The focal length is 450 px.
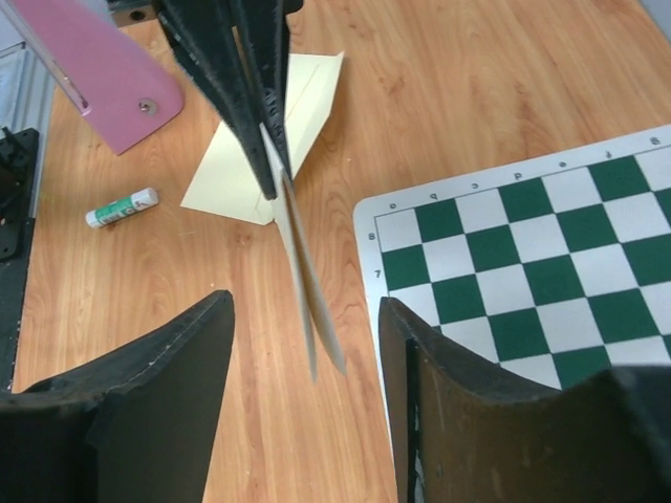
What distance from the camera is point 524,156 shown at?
0.406 m

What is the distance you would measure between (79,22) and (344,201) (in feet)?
1.050

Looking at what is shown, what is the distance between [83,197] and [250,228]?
241 mm

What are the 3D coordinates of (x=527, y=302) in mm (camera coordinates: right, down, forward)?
(151, 40, 357)

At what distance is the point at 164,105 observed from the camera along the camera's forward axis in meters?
0.531

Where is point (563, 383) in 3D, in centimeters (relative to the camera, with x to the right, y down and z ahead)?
(16.5, 9.5, 32.9)

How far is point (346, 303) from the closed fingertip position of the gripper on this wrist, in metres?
0.251

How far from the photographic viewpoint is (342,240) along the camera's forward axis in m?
0.422

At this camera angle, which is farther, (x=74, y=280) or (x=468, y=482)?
(x=74, y=280)

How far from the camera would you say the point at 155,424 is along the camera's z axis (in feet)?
0.271

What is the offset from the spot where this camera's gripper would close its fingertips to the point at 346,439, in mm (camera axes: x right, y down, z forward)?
(19, 131, 204)

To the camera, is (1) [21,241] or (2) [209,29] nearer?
(2) [209,29]

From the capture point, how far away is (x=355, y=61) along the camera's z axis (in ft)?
1.660

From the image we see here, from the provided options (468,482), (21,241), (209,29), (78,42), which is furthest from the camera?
(21,241)

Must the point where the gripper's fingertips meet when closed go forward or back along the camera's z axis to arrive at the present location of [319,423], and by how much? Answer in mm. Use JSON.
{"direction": "forward", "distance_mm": 215}

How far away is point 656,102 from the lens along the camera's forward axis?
1.291 feet

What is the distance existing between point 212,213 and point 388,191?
0.616 ft

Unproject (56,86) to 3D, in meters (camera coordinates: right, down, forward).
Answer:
(-0.412, -0.244, 0.645)

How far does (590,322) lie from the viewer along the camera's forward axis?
340 millimetres

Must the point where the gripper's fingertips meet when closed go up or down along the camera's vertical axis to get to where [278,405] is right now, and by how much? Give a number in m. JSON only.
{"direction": "down", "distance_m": 0.112}

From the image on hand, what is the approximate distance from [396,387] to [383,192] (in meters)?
0.327

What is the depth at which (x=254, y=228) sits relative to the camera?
0.454 meters

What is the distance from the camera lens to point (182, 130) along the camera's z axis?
0.537 meters

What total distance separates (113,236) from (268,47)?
426mm

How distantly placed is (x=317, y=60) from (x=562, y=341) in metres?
0.391

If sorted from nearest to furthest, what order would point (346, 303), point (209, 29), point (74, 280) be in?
point (209, 29), point (346, 303), point (74, 280)

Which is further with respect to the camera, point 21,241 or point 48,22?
point 21,241
